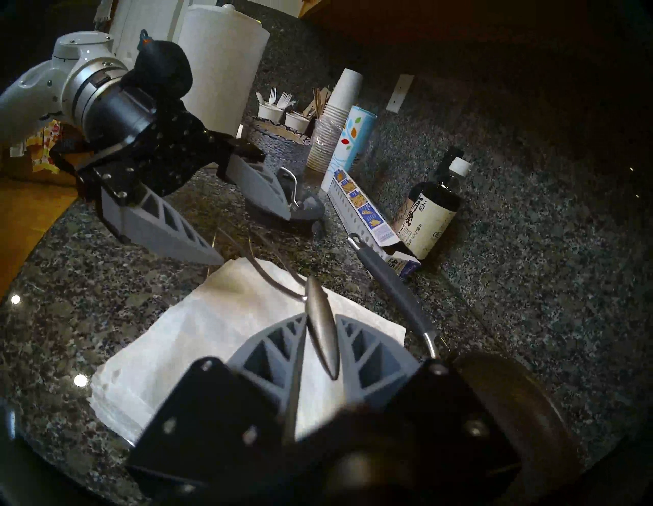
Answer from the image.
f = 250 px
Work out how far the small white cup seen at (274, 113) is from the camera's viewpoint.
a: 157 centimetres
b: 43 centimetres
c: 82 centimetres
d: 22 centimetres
c
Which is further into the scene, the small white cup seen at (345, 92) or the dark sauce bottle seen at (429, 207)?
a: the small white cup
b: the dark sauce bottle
a
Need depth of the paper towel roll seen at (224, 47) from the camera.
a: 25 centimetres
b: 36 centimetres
b
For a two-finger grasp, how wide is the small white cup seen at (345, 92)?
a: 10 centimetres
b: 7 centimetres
b
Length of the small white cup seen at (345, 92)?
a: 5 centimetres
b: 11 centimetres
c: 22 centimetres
b
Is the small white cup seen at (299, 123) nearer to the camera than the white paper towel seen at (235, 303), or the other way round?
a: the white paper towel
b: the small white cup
a
